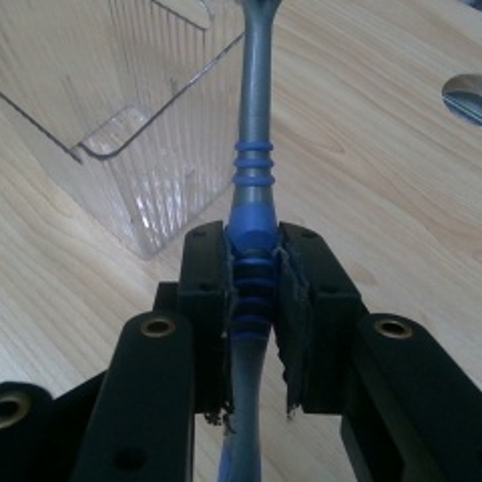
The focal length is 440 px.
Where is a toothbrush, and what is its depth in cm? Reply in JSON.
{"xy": [252, 225], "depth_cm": 9.7}
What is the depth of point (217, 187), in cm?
26.4
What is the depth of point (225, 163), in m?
0.249
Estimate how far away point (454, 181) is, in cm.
27.6
